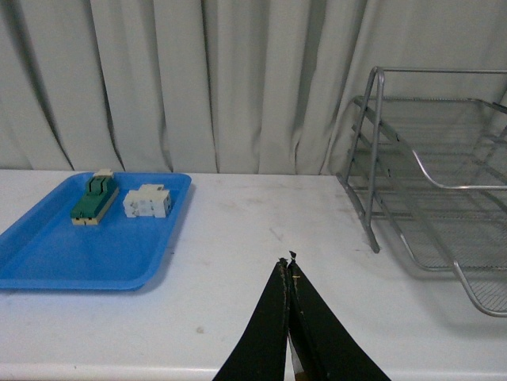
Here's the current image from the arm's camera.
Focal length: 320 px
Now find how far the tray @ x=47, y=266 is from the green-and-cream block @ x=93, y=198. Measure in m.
0.147 m.
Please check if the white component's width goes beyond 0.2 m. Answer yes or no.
No.
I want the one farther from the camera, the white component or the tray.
The white component.
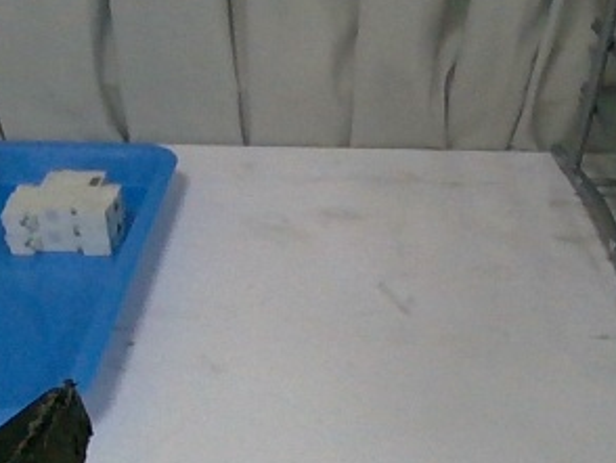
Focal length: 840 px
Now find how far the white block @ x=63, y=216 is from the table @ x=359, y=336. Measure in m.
0.223 m.
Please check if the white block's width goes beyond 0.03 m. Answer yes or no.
Yes.
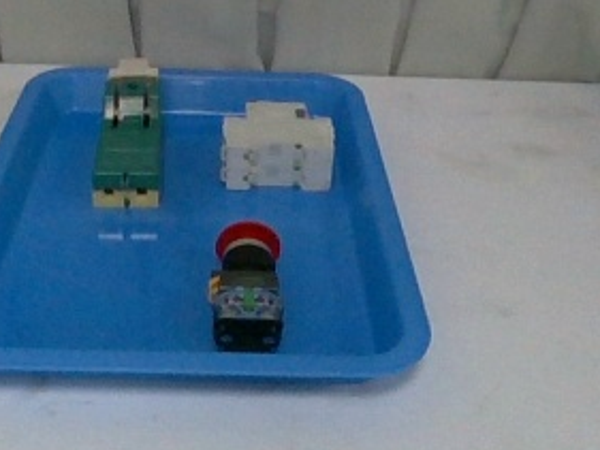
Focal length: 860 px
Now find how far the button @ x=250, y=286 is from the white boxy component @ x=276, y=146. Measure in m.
0.145 m.
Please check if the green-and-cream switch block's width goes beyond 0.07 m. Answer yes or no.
No.
